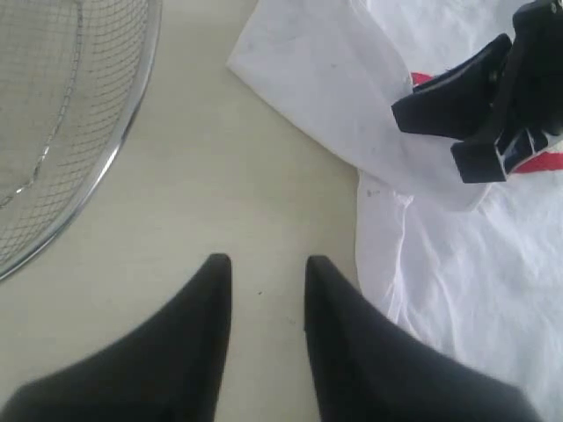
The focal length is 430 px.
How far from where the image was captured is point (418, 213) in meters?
0.30

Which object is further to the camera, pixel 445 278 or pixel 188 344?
pixel 445 278

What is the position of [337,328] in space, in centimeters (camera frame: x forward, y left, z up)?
(7.9, -1.0, -2.5)

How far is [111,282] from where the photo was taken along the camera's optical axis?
241 mm

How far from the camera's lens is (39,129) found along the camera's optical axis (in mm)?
257

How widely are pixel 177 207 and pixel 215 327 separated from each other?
0.601 feet

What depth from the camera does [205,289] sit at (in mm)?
92

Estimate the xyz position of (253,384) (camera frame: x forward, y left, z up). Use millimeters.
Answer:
(244, 15, -109)

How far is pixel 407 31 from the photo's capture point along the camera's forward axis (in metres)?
0.36

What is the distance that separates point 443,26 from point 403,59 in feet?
0.20

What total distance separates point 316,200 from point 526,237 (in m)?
0.17

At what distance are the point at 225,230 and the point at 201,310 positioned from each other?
0.610 feet

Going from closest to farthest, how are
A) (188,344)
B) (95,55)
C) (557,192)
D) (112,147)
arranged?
(188,344) < (112,147) < (95,55) < (557,192)

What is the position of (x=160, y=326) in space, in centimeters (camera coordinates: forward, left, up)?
(7.6, 2.1, -2.4)

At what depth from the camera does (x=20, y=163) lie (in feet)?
0.81

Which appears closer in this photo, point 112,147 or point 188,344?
point 188,344

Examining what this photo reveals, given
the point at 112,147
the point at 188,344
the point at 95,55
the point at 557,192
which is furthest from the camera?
the point at 557,192

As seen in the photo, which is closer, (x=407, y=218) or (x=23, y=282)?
(x=23, y=282)

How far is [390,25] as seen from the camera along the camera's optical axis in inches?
14.16

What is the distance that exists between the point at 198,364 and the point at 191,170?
0.22 meters

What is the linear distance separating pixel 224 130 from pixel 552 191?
262mm

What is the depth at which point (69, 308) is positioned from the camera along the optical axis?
23.1cm

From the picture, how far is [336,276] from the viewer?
10.1cm
